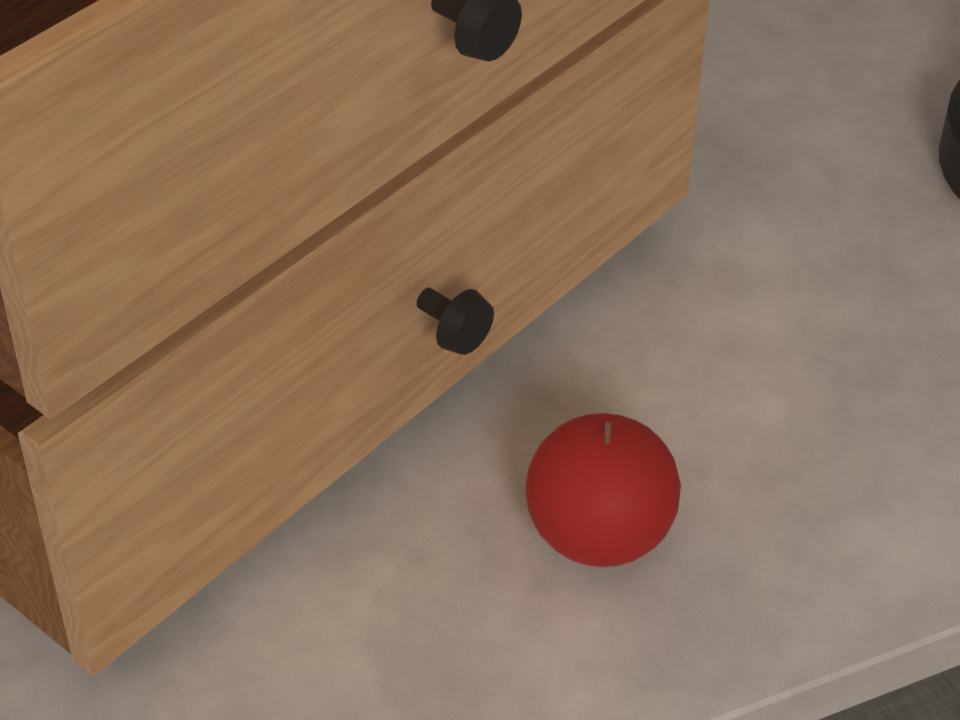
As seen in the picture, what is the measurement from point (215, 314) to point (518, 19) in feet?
0.498

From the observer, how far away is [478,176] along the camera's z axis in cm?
78.4

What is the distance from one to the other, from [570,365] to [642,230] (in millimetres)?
83

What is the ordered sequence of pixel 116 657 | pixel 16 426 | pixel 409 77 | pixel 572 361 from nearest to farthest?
pixel 409 77, pixel 116 657, pixel 16 426, pixel 572 361

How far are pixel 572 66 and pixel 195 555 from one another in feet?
0.835

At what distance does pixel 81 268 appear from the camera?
0.604 m

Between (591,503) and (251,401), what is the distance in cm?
14.2

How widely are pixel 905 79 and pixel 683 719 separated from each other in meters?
0.443

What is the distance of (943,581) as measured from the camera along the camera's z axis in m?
0.803

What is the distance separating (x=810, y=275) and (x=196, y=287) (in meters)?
0.381

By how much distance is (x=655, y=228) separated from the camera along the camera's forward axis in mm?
959

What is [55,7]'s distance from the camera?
0.790m

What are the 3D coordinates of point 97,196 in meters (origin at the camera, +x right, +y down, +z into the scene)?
(-0.118, -0.051, 0.593)

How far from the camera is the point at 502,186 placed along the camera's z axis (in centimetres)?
80.3

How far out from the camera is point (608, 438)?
774 mm

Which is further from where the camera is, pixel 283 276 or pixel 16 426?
pixel 16 426

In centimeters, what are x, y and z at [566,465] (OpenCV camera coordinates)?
(3.5, 4.3, 77.4)

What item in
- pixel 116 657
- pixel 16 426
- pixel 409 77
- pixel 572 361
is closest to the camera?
pixel 409 77

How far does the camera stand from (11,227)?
22.46 inches

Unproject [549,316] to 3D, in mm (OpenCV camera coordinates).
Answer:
(33, -21, 914)

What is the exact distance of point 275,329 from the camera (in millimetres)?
724

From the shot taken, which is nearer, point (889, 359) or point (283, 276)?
point (283, 276)
